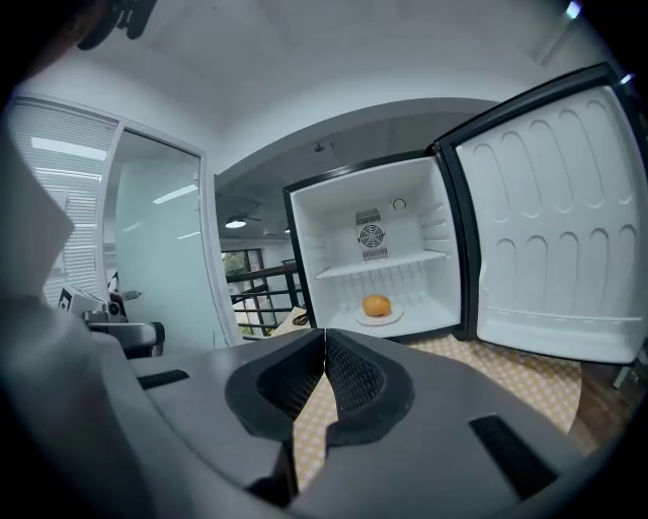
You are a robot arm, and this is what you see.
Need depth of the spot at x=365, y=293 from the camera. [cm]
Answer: 57 cm
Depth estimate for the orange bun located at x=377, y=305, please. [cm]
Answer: 42 cm
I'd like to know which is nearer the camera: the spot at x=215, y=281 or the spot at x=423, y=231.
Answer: the spot at x=423, y=231
